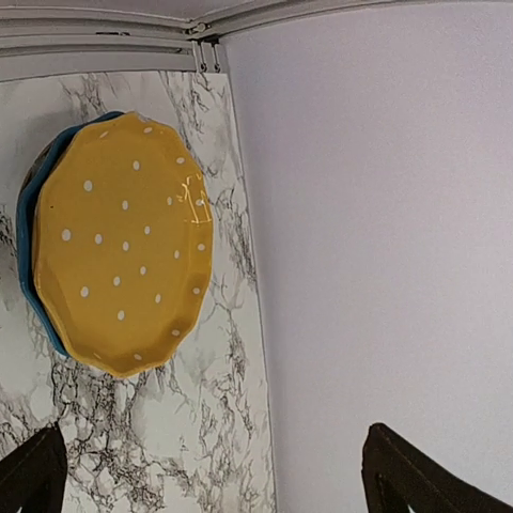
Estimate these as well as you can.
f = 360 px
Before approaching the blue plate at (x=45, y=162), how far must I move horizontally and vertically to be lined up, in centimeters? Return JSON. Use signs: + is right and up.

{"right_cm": -10.2, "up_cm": 6.0}

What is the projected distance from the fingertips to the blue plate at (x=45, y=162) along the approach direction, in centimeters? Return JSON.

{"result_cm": 14.4}

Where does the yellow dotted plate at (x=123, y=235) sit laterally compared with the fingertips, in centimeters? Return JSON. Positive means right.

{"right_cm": -6.5}

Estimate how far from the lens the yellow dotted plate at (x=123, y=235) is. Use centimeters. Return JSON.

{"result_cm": 26.0}

